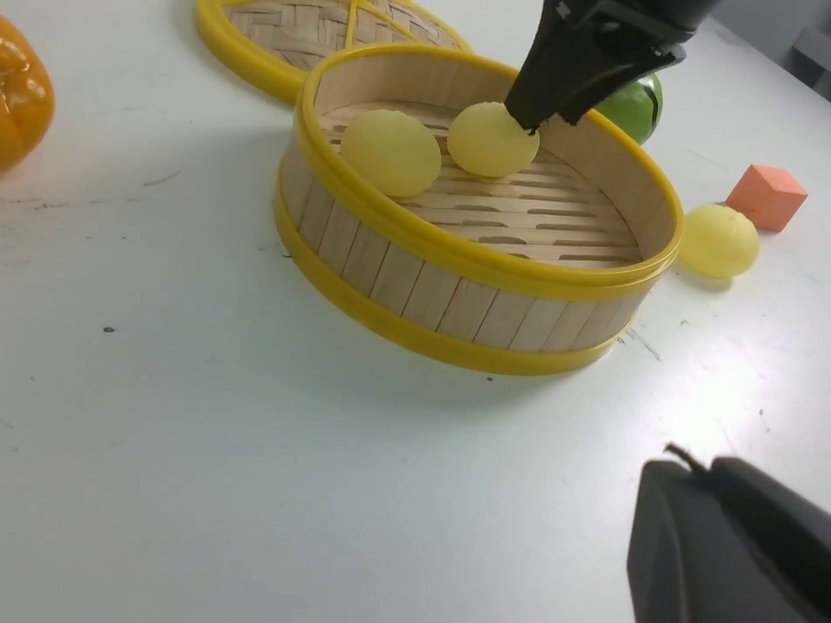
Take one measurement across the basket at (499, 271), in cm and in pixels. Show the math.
Real size ~ 19.6 cm
Edge pixels: (294, 122), (640, 302)
Size in pixels = sqrt((640 - 294)**2 + (302 - 122)**2) = 390 px
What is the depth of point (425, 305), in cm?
36.7
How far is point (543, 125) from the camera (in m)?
0.500
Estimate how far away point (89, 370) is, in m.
0.315
